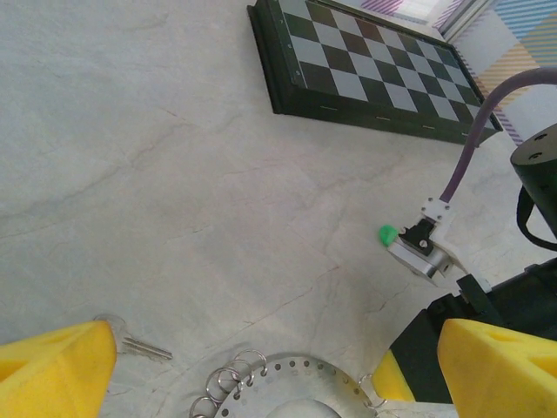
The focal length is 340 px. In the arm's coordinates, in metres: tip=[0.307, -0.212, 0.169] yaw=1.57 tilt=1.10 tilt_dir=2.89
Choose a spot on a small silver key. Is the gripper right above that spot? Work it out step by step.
Small silver key: at (126, 344)
Going straight down, the gripper lands at: (168, 391)
Offset right in the image ~ -0.029 m
Offset up in the image ~ 0.025 m
Image right, in the arm's axes = (cos(yaw), sin(yaw)) = (cos(1.57), sin(1.57)) = (0.001, 1.000)
Image up, in the arm's axes = (-sin(yaw), cos(yaw)) = (-1.000, 0.001)
Move = offset right * image right + offset up * image up = -0.029 * (0.001, 1.000) + 0.025 * (-1.000, 0.001) = (-0.025, -0.029) m
New position = tip + move = (0.307, -0.212) + (-0.025, -0.029) = (0.282, -0.241) m
Length of the move = sqrt((-0.025)**2 + (-0.029)**2) = 0.038 m
Lined up (within 0.02 m)? 0.038 >= 0.02, so no
